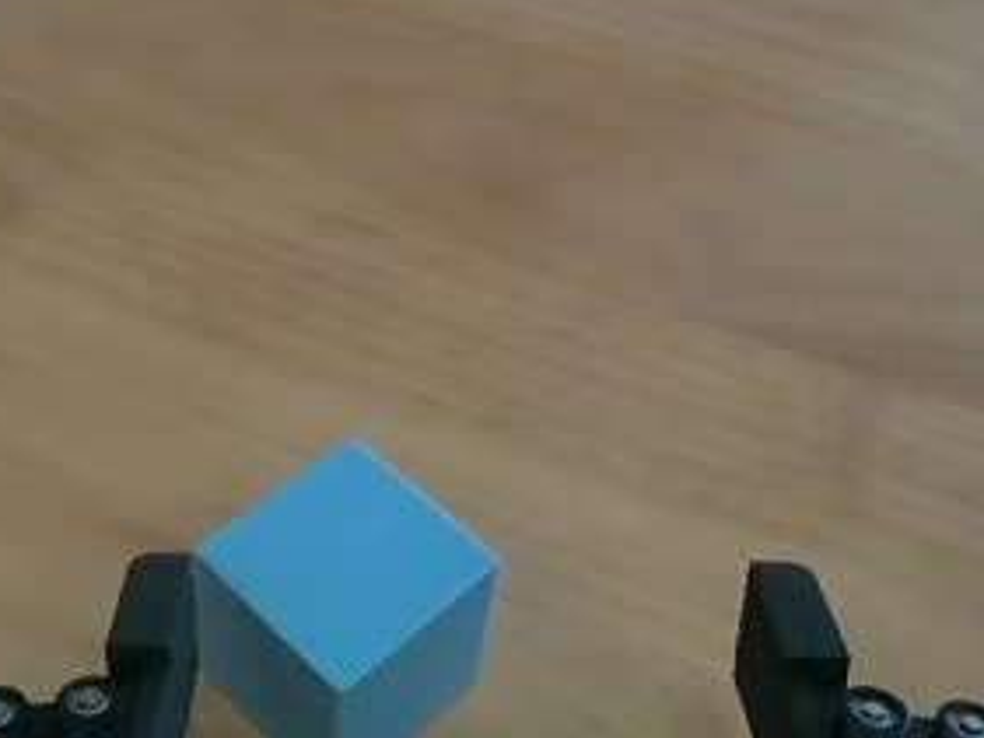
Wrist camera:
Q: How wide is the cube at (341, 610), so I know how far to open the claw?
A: Close to 42 mm.
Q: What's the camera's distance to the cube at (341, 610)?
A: Maybe 179 mm.
